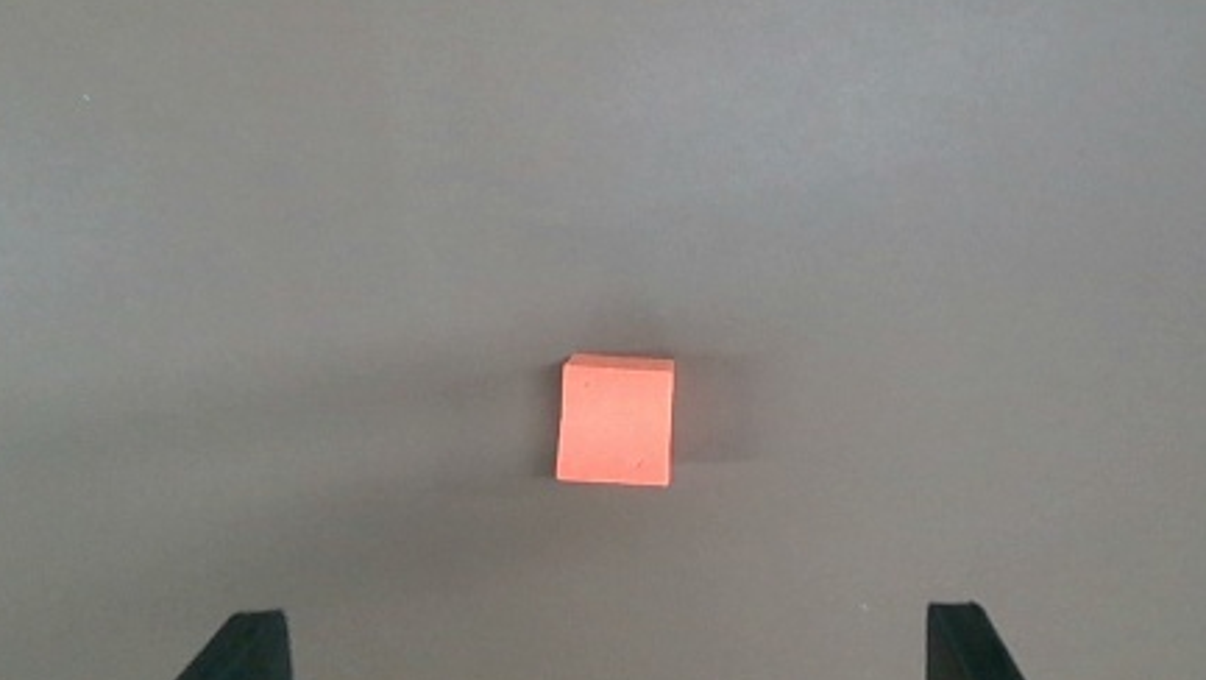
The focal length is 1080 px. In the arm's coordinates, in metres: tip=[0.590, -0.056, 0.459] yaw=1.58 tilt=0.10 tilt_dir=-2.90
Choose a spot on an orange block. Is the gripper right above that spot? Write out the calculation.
Orange block: pixel (614, 438)
Where the gripper would land: (674, 317)
Error right in the picture ~ -0.032 m
Error up in the picture ~ -0.059 m
Picture right, in the arm's axes = (cos(yaw), sin(yaw)) = (cos(1.58), sin(1.58)) = (-0.009, 1.000)
Picture up, in the arm's axes = (-sin(yaw), cos(yaw)) = (-1.000, -0.009)
Move = error right * picture right + error up * picture up = -0.032 * (-0.009, 1.000) + (-0.059) * (-1.000, -0.009) = (0.059, -0.031) m
New position = tip + move = (0.590, -0.056) + (0.059, -0.031) = (0.649, -0.087) m
Distance to move = sqrt(0.059**2 + (-0.031)**2) = 0.067 m
Lined up (within 0.02 m)? 0.067 >= 0.02, so no
